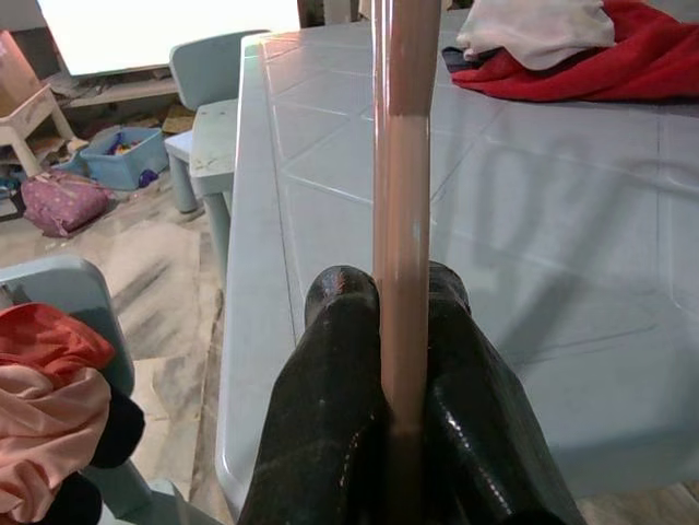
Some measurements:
Can you tell how far pixel (x=251, y=209) is from the camera?
approximately 9.7 inches
Given 6 inches, is pixel (x=253, y=132) nearer the camera than that? Answer yes or no.
no
which is nearer, pixel (x=462, y=70) or pixel (x=536, y=38)
pixel (x=536, y=38)
Find the depth of pixel (x=31, y=298).
approximately 15.9 inches
Pixel (x=240, y=438) — depth?
approximately 5.5 inches
From the camera's point of view, is pixel (x=412, y=490) more than 5 inches away? Answer yes or no.
no
Any idea how far pixel (x=462, y=70) is from pixel (x=251, y=209)?
approximately 10.4 inches
